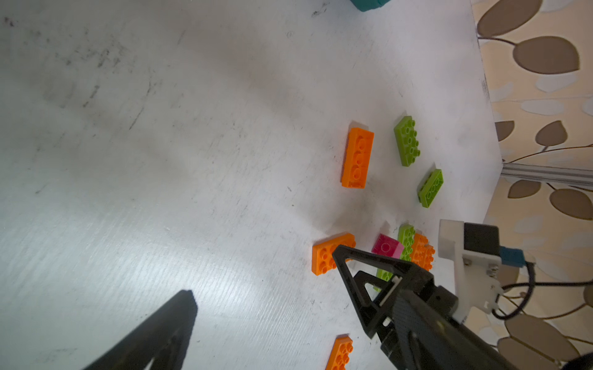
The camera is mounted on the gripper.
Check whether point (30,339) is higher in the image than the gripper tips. no
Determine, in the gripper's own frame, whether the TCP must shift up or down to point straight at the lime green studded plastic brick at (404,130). up
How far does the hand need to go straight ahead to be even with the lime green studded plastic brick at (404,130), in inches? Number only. 8.8
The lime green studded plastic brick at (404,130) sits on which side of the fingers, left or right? right
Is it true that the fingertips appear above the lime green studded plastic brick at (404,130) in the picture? no
